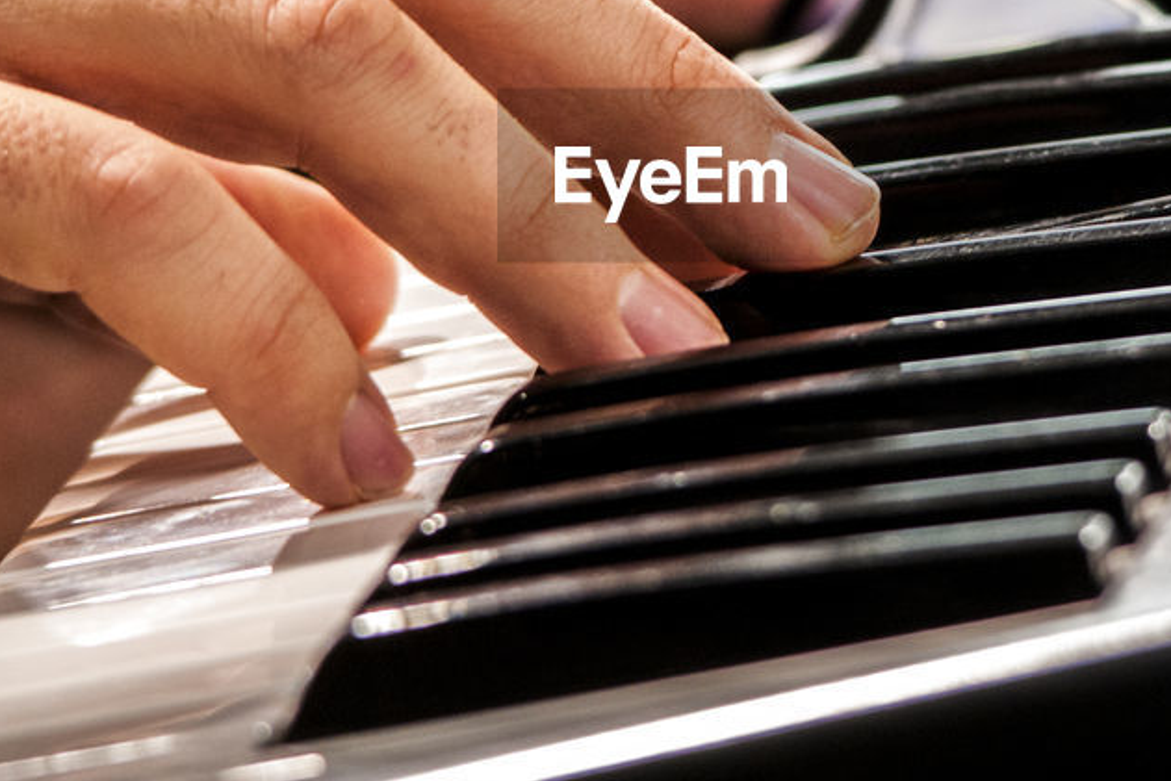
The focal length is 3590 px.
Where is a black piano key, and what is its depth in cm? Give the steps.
Location: (691, 614)
Edge pixels: (312, 679), (1110, 544)
Span in pixels = √((1110 − 312)² + (679 − 544)²) = 809 px
Real span ≈ 7.8 cm
Depth = focal length × real span ÷ span in pixels = 3590 × 7.8 ÷ 809 = 34.6 cm
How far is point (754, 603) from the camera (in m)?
0.342
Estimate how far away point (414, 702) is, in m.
0.352
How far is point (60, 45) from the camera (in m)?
0.431
